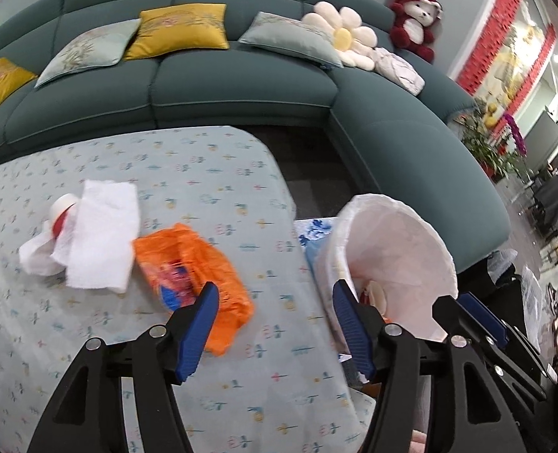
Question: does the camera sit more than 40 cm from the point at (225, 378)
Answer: No

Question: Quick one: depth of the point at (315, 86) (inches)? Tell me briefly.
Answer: The camera sees the point at (315, 86) at a depth of 30.9 in.

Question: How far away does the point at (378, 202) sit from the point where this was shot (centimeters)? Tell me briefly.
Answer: The range from the camera to the point at (378, 202) is 34.7 cm.

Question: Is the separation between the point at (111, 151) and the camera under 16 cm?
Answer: No

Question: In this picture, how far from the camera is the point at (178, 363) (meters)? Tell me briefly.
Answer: The point at (178, 363) appears at a camera distance of 0.065 m.

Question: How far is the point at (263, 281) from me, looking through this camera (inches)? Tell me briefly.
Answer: From where the picture was taken, the point at (263, 281) is about 10.6 in away.

